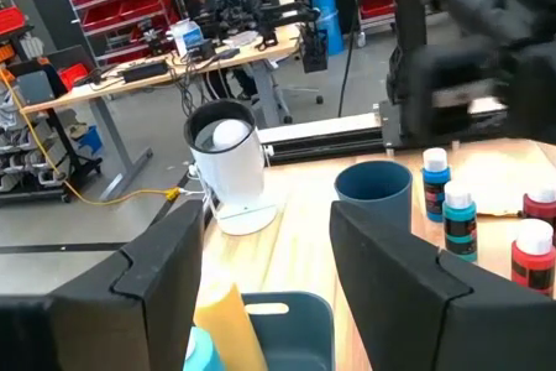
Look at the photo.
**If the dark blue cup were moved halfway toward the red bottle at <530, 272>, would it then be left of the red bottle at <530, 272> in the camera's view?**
Yes

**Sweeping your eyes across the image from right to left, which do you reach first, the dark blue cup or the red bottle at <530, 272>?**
The red bottle

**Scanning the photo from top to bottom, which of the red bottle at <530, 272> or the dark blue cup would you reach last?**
The red bottle

